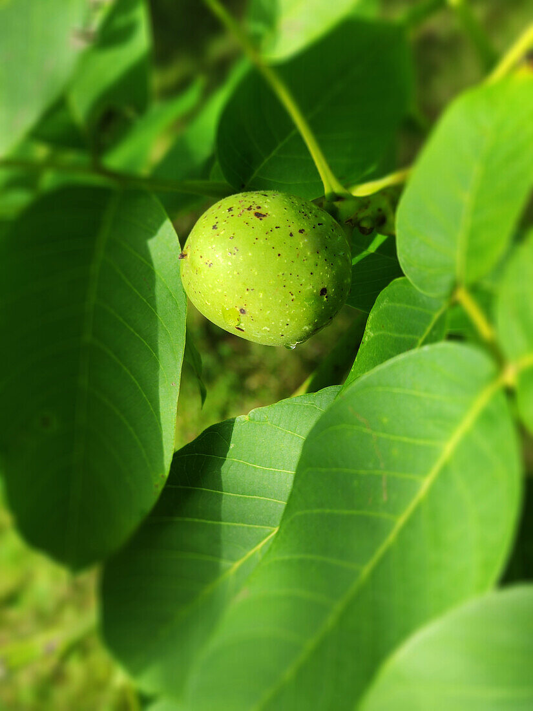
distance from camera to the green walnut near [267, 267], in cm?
22.6 centimeters from the camera.
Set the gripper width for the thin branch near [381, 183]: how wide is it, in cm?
Approximately 0.3 centimeters.
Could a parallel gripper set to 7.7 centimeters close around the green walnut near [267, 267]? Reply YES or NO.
YES
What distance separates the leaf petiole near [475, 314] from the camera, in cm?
Its depth is about 20.4 centimeters.
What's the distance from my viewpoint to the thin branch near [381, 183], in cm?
It's roughly 23.7 centimeters from the lens.
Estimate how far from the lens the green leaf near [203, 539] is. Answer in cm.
Roughly 25.7 centimeters.
